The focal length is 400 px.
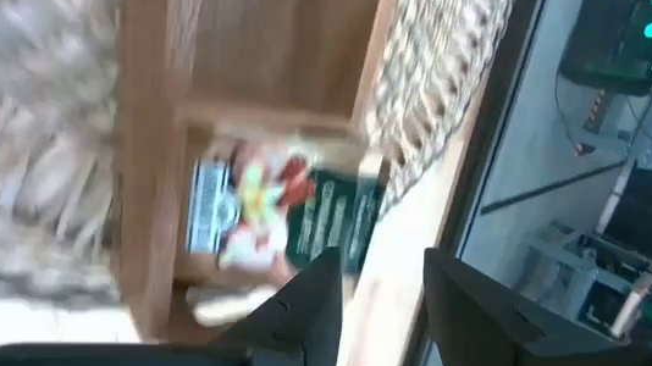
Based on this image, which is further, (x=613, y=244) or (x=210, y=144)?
(x=613, y=244)

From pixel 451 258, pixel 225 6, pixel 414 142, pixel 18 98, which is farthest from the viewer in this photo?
pixel 414 142

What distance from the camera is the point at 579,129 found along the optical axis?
8.833 ft

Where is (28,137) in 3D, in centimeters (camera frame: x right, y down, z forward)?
(-10.0, -1.5, 13.7)

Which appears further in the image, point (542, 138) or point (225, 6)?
point (542, 138)

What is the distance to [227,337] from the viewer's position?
0.200 ft

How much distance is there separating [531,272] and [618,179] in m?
1.667

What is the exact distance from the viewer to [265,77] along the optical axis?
16.9 cm

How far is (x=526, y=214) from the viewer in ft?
9.131

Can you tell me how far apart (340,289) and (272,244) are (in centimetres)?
6.3

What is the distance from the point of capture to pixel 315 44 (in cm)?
16.2

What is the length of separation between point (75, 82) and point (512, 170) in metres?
2.499

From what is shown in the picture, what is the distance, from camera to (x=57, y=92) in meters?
0.137

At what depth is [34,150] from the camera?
0.459ft

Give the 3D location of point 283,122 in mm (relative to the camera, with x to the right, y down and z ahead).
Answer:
(-14, -21, 140)

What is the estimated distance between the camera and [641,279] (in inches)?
101.39

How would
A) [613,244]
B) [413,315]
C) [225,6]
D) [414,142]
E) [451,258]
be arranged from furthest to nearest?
1. [613,244]
2. [413,315]
3. [414,142]
4. [225,6]
5. [451,258]

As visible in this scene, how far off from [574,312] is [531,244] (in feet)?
1.884

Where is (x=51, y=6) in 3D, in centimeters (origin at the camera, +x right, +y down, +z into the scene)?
(-8.5, -5.5, 12.8)

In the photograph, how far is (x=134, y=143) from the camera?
139mm

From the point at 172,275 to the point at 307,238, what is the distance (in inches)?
1.89

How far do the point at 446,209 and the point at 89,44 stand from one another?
289 millimetres

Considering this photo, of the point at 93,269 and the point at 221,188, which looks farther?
the point at 93,269
